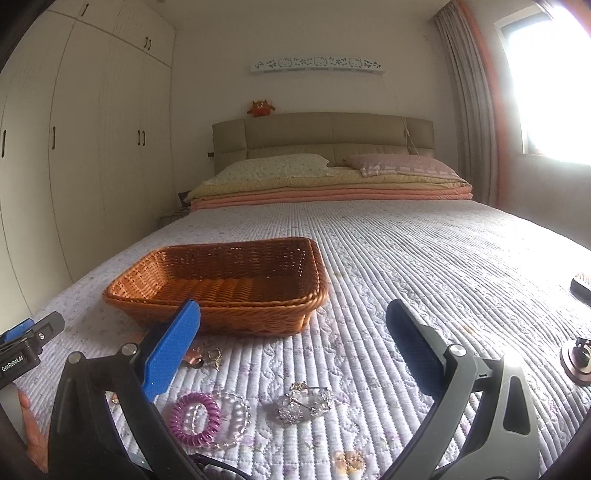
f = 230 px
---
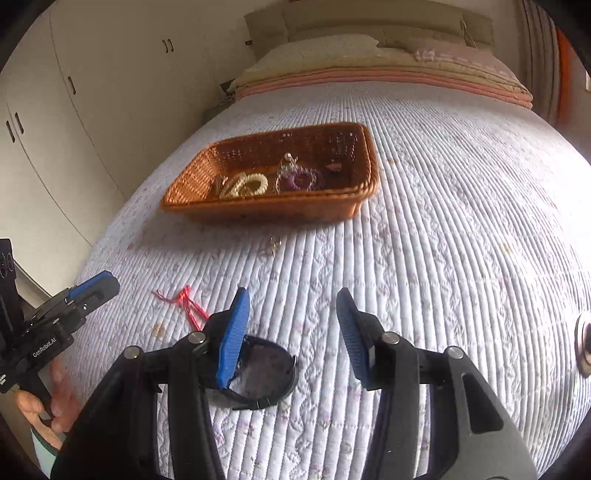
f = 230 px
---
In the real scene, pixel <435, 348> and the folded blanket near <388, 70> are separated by 1.15 metres, point to point.
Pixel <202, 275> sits 0.26 metres from the camera.
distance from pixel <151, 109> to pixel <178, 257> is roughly 1.41 metres
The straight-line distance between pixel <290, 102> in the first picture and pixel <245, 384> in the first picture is 1.99 metres.
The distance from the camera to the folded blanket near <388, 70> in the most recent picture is 0.79 metres.
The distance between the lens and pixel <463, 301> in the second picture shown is 0.17 metres.
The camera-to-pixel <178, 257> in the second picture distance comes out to 0.29 metres.
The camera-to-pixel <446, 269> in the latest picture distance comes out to 0.20 metres.
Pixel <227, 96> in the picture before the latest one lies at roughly 1.67 metres from the camera.
